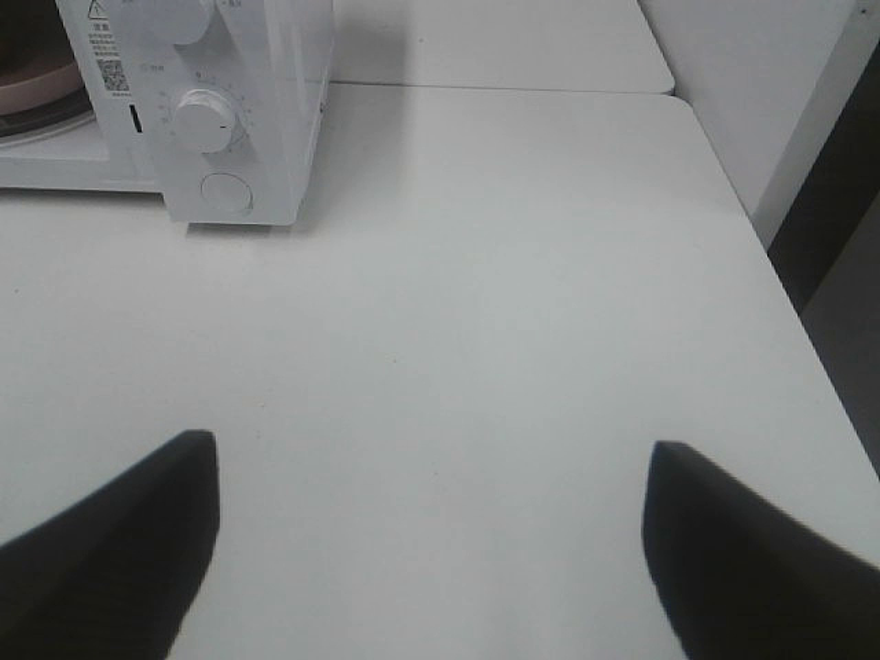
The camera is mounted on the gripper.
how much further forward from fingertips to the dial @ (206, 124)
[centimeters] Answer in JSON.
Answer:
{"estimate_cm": 35.1}
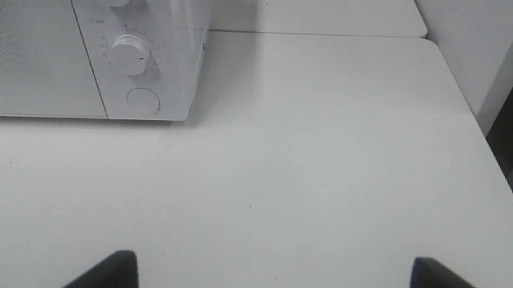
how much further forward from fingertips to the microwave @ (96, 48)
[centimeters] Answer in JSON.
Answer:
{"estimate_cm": 36.5}
